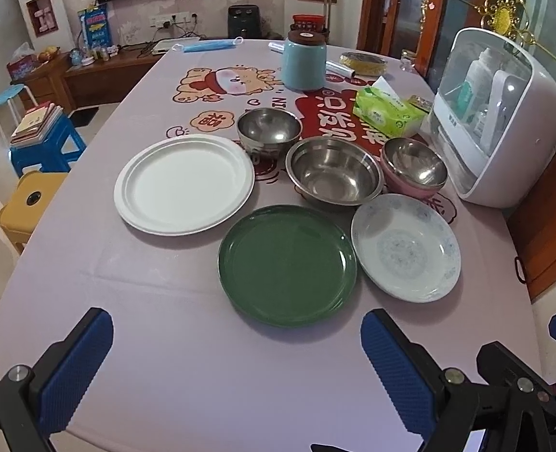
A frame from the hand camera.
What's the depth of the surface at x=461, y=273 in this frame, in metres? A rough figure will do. ~0.39 m.
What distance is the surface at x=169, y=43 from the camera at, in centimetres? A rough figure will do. ~176 cm.
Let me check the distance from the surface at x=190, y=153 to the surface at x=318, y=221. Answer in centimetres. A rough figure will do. ~26 cm.
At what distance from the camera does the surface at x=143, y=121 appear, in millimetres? ~564 mm.
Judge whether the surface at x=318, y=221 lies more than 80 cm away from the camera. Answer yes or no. No.
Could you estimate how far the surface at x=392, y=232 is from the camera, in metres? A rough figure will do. ~0.42 m.
